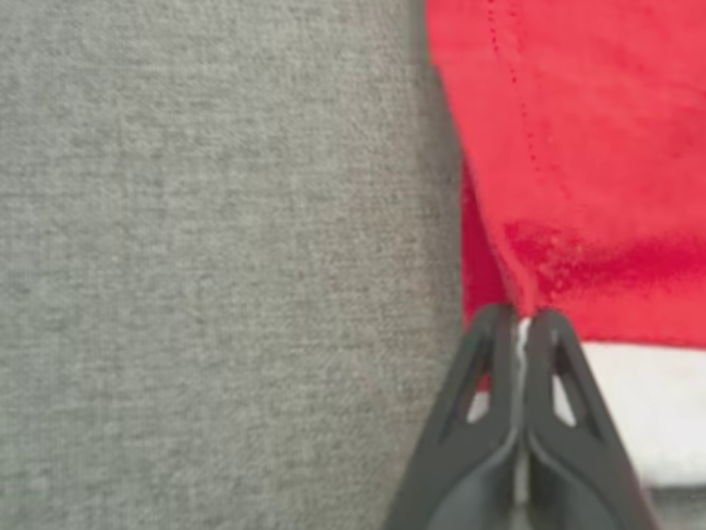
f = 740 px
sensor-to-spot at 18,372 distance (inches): 4
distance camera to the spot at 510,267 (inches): 4
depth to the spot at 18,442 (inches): 4
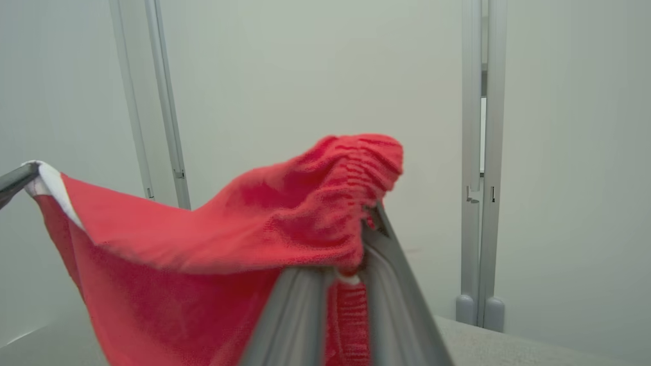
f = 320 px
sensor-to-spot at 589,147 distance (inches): 18
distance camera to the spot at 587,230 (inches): 19
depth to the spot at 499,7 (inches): 18
